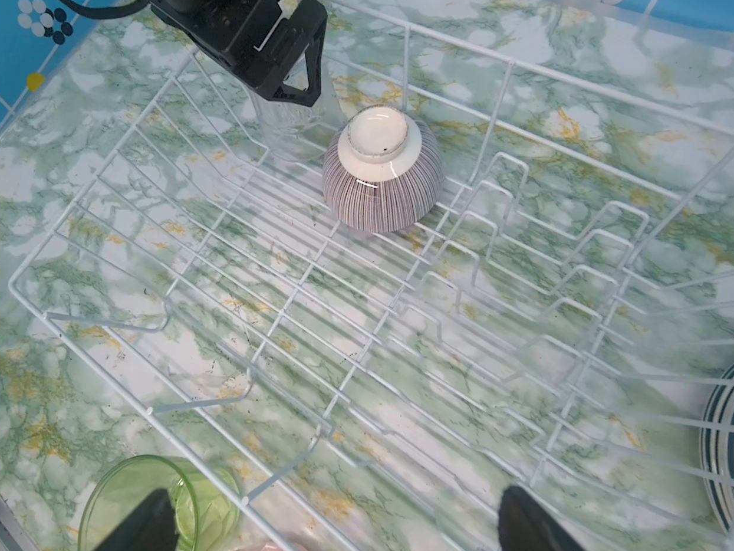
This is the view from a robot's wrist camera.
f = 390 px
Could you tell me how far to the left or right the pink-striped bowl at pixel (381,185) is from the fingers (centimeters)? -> Maybe 4.1 centimeters right.
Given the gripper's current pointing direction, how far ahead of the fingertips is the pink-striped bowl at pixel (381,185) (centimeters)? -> 25.6 centimeters or so.
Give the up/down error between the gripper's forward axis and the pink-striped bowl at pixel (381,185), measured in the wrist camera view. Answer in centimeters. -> Moving 1.0 centimeters up aligns it.
